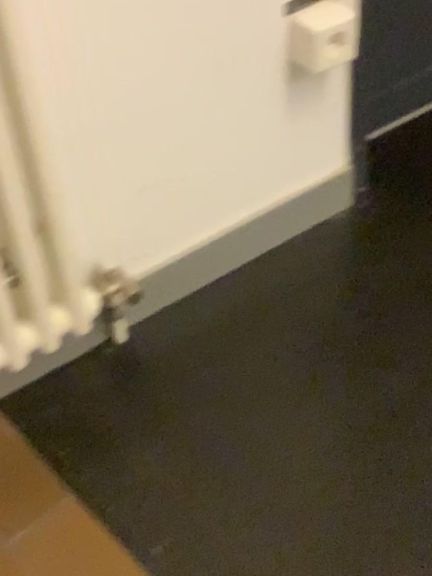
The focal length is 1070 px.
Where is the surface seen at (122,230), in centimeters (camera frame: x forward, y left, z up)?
(146, 13, 8)

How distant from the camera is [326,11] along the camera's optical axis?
142 centimetres

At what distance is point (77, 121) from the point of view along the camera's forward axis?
4.26 feet

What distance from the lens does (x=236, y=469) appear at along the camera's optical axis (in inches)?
53.7

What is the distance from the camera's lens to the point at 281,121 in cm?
151

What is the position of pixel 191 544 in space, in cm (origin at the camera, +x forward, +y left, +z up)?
(129, 3, -30)

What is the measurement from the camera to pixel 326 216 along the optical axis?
1661 millimetres

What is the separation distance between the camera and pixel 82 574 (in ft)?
4.20

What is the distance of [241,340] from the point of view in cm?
151

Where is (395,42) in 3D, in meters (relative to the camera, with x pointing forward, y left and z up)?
(1.73, -0.29, 0.40)

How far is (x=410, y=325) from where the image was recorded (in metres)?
1.51

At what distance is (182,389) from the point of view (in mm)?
1460
